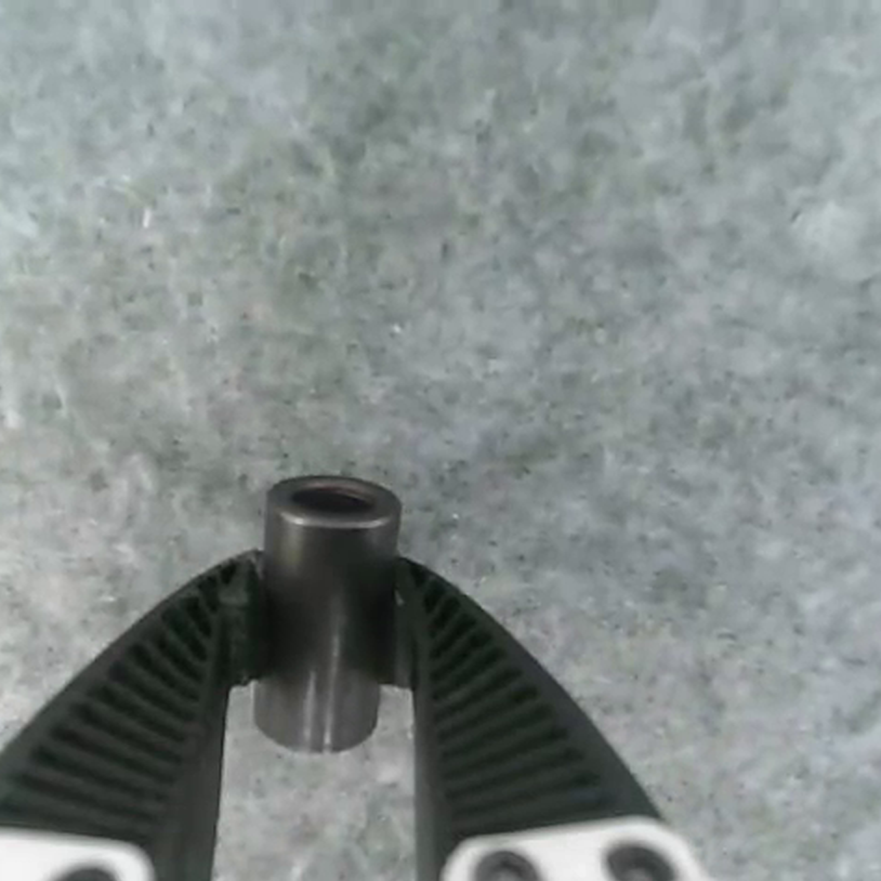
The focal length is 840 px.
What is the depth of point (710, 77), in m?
0.117
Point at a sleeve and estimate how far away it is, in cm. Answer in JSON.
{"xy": [326, 603], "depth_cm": 11.1}
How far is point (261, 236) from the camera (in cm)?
12.4
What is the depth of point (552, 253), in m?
0.123
